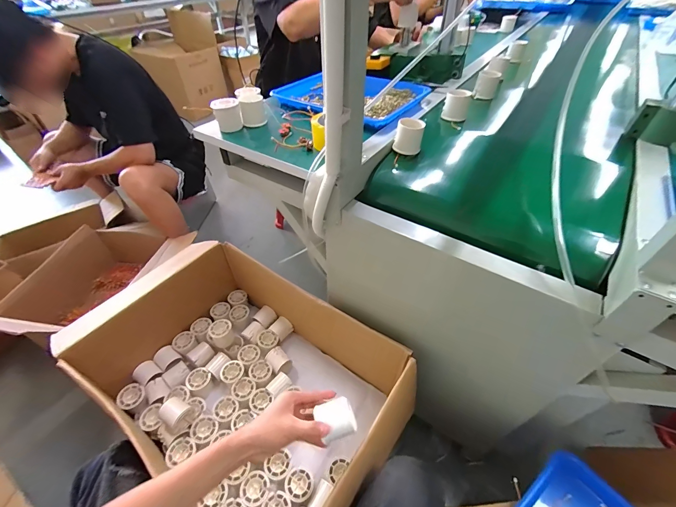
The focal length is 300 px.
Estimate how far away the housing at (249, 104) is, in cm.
67.6
